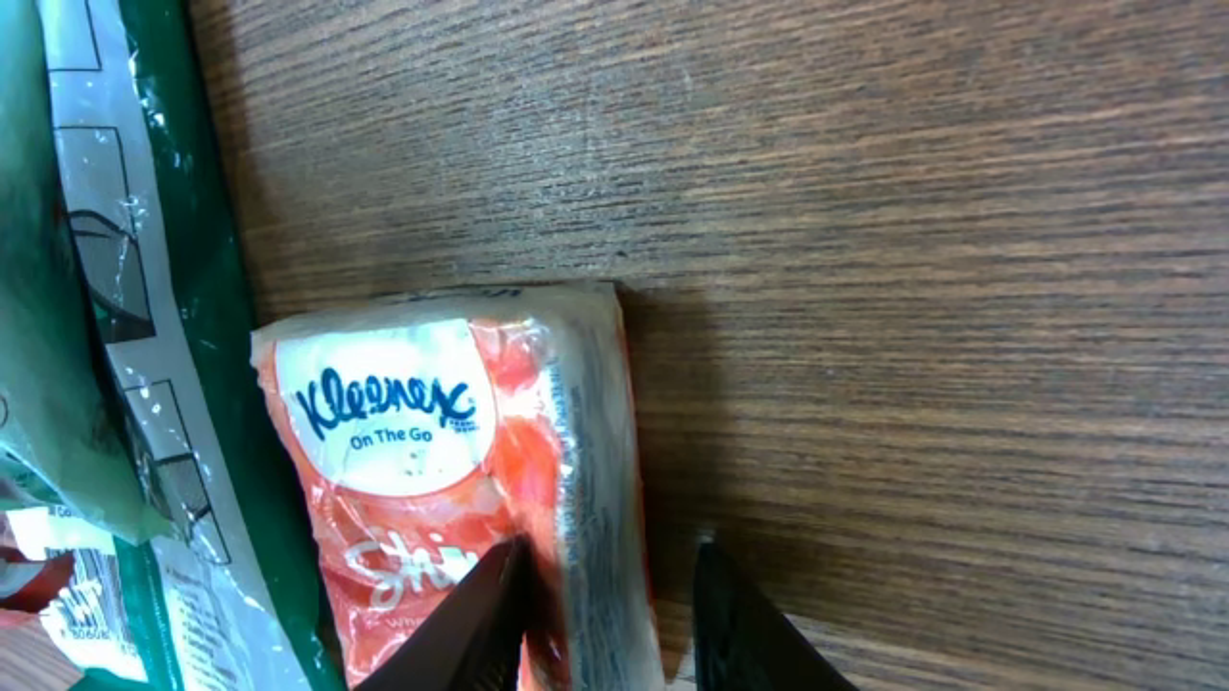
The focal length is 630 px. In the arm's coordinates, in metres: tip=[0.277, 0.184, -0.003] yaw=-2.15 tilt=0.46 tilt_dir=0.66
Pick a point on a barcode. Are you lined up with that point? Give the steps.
Barcode: at (87, 607)
Where the gripper would land: (607, 573)
Gap right in the picture ≈ -0.168 m
Gap up in the picture ≈ -0.066 m
Picture right, in the arm's axes = (cos(yaw), sin(yaw)) = (cos(-2.15), sin(-2.15)) = (-0.547, -0.837)
Picture up, in the arm's axes = (-sin(yaw), cos(yaw)) = (0.837, -0.547)
Move = gap right × picture right + gap up × picture up = -0.168 × (-0.547, -0.837) + (-0.066) × (0.837, -0.547) = (0.037, 0.177) m
Target = tip + move = (0.277, 0.184) + (0.037, 0.177) = (0.314, 0.361) m
Length of the move = √(0.037² + 0.177²) = 0.181 m
Lined up (within 0.02 m)? 0.181 ≥ 0.02, so no
